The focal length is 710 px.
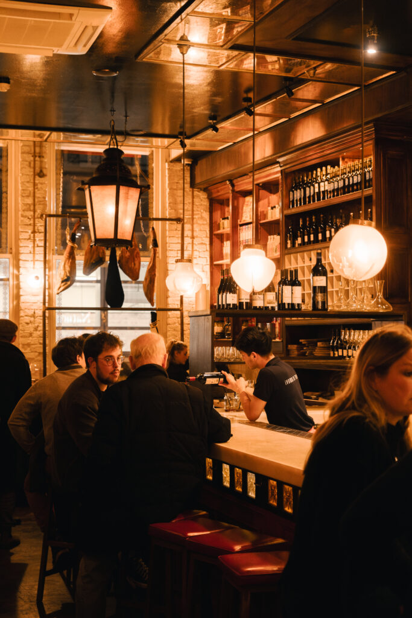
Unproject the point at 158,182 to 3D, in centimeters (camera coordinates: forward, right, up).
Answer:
(1016, -68, 181)

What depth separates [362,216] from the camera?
165 inches

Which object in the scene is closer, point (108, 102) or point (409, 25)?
point (409, 25)

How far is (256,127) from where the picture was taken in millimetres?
7770

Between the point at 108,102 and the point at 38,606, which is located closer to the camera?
the point at 38,606

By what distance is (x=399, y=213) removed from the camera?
673 cm

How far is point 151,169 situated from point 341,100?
3880mm

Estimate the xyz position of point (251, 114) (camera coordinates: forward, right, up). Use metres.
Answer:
(6.77, 0.43, 1.86)

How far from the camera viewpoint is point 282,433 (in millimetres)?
4219

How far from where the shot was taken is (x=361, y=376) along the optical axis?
205cm

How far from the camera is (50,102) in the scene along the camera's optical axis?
22.0 ft

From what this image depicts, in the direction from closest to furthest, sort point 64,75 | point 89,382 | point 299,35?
point 89,382 < point 299,35 < point 64,75

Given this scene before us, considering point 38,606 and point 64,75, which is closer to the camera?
point 38,606

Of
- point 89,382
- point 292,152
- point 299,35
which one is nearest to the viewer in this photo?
point 89,382

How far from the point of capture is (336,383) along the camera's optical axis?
7.14m

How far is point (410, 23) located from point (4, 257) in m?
6.30

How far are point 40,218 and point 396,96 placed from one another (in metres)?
5.19

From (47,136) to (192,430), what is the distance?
16.5 feet

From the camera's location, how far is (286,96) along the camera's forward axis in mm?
6410

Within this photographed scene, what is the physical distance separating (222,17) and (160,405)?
251 cm

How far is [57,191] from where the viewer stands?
980 centimetres

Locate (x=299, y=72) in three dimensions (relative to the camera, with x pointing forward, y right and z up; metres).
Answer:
(5.59, 0.74, 1.87)

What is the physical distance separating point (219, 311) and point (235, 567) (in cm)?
305
